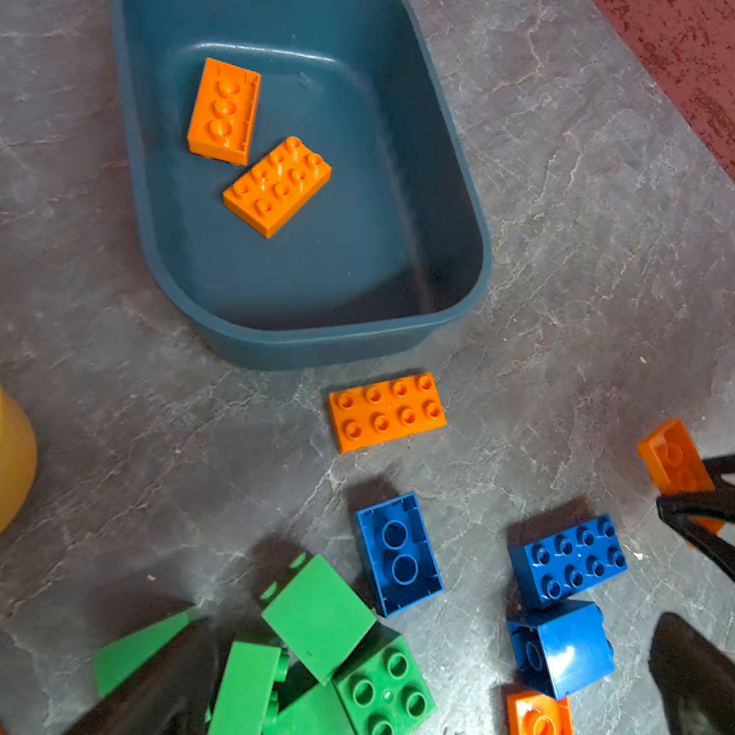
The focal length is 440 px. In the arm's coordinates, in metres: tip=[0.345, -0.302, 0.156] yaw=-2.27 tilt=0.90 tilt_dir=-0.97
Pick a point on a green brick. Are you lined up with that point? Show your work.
Green brick: pixel (318, 616)
Spot straight below the gripper: (347, 613)
Error right in the image ≈ -0.013 m
Error up in the image ≈ 0.000 m
Image right, in the arm's axes = (cos(yaw), sin(yaw)) = (cos(-2.27), sin(-2.27)) = (-0.644, -0.765)
Image up, in the arm's axes = (-sin(yaw), cos(yaw)) = (0.765, -0.644)
Move = error right × image right + error up × image up = -0.013 × (-0.644, -0.765) + 0.000 × (0.765, -0.644) = (0.008, 0.010) m
New position = tip + move = (0.345, -0.302) + (0.008, 0.010) = (0.353, -0.292) m
Distance to move = √(0.008² + 0.010²) = 0.013 m
Lined up (within 0.02 m)? 0.013 < 0.02, so yes
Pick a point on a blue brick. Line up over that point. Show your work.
Blue brick: pixel (571, 560)
Spot straight below the gripper: (347, 613)
Error right in the image ≈ 0.127 m
Error up in the image ≈ 0.022 m
Image right, in the arm's axes = (cos(yaw), sin(yaw)) = (cos(-2.27), sin(-2.27)) = (-0.644, -0.765)
Image up, in the arm's axes = (-sin(yaw), cos(yaw)) = (0.765, -0.644)
Move = error right × image right + error up × image up = 0.127 × (-0.644, -0.765) + 0.022 × (0.765, -0.644) = (-0.065, -0.111) m
New position = tip + move = (0.345, -0.302) + (-0.065, -0.111) = (0.280, -0.413) m
Distance to move = √((-0.065)² + (-0.111)²) = 0.129 m
Lined up already (within 0.02 m)? 0.129 ≥ 0.02, so no
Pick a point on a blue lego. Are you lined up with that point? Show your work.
Blue lego: pixel (397, 554)
Spot straight below the gripper: (347, 613)
Error right in the image ≈ 0.026 m
Error up in the image ≈ 0.024 m
Image right, in the arm's axes = (cos(yaw), sin(yaw)) = (cos(-2.27), sin(-2.27)) = (-0.644, -0.765)
Image up, in the arm's axes = (-sin(yaw), cos(yaw)) = (0.765, -0.644)
Move = error right × image right + error up × image up = 0.026 × (-0.644, -0.765) + 0.024 × (0.765, -0.644) = (0.002, -0.035) m
New position = tip + move = (0.345, -0.302) + (0.002, -0.035) = (0.347, -0.337) m
Distance to move = √(0.002² + (-0.035)²) = 0.035 m
Lined up (within 0.02 m)? 0.035 ≥ 0.02, so no
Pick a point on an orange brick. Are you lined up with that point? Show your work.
Orange brick: pixel (223, 118)
Spot straight below the gripper: (347, 613)
Error right in the image ≈ -0.090 m
Error up in the image ≈ 0.255 m
Image right, in the arm's axes = (cos(yaw), sin(yaw)) = (cos(-2.27), sin(-2.27)) = (-0.644, -0.765)
Image up, in the arm's axes = (-sin(yaw), cos(yaw)) = (0.765, -0.644)
Move = error right × image right + error up × image up = -0.090 × (-0.644, -0.765) + 0.255 × (0.765, -0.644) = (0.253, -0.095) m
New position = tip + move = (0.345, -0.302) + (0.253, -0.095) = (0.598, -0.397) m
Distance to move = √(0.253² + (-0.095)²) = 0.270 m
Lined up (within 0.02 m)? 0.270 ≥ 0.02, so no
